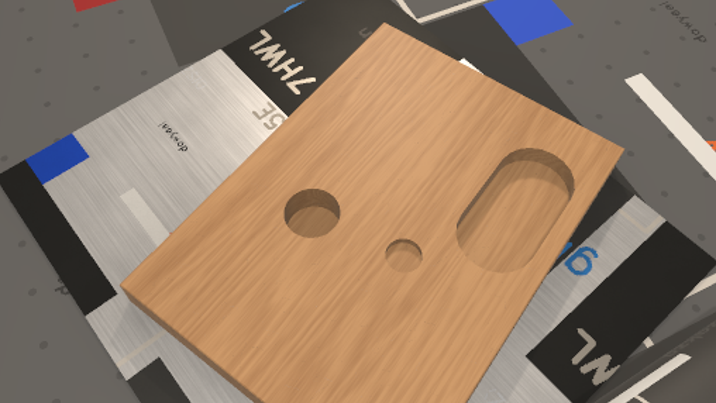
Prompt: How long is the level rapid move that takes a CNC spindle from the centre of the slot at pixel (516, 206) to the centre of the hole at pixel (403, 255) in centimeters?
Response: 6.2

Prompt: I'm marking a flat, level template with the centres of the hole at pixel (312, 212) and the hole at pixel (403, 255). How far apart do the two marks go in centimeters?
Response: 4.9

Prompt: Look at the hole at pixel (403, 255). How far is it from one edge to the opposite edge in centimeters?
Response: 1.7

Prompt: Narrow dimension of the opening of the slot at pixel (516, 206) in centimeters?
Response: 3.9

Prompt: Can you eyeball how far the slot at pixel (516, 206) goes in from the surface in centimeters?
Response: 1.2

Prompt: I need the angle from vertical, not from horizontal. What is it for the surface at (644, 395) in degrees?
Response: 48

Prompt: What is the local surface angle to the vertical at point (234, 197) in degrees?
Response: 90

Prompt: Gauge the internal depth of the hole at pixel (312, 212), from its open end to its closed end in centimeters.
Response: 1.8

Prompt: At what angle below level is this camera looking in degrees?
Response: 60

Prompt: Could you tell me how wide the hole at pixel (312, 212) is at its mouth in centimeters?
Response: 2.7

